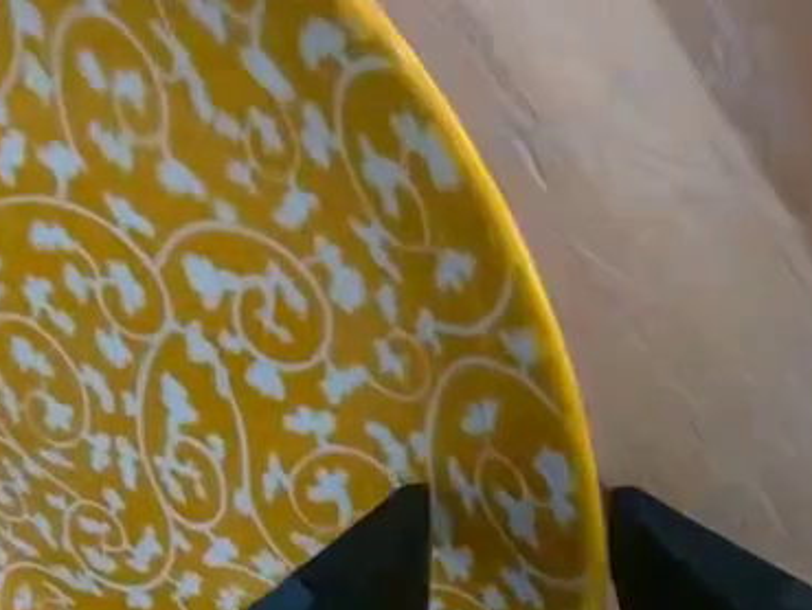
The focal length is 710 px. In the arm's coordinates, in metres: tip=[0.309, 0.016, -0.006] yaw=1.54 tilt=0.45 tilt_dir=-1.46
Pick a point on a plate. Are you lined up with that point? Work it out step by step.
Plate: at (152, 328)
Going straight down, the gripper lands at: (528, 519)
Offset right in the picture: about -0.067 m
Offset up in the picture: about 0.023 m
Picture right, in the arm's axes = (cos(yaw), sin(yaw)) = (cos(1.54), sin(1.54)) = (0.031, 1.000)
Picture up, in the arm's axes = (-sin(yaw), cos(yaw)) = (-1.000, 0.031)
Move = offset right * picture right + offset up * picture up = -0.067 * (0.031, 1.000) + 0.023 * (-1.000, 0.031) = (-0.025, -0.066) m
New position = tip + move = (0.309, 0.016) + (-0.025, -0.066) = (0.284, -0.050) m
Distance to move = sqrt((-0.025)^2 + (-0.066)^2) = 0.071 m
Lined up (within 0.02 m)? 0.071 >= 0.02, so no
